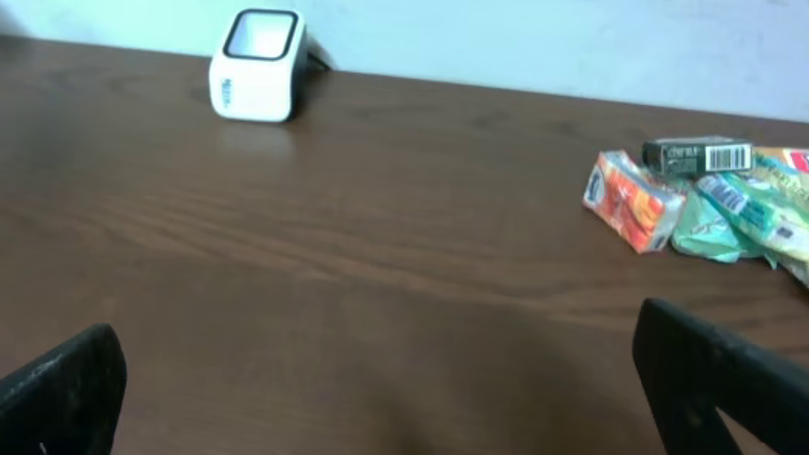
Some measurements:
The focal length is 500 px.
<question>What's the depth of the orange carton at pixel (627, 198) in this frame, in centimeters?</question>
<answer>About 38.3 centimetres</answer>
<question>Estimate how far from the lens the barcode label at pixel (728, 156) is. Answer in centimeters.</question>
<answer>About 37.9 centimetres</answer>
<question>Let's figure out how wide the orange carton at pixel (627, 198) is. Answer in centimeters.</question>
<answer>About 4.9 centimetres</answer>
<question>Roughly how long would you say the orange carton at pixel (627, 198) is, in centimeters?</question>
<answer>About 7.4 centimetres</answer>
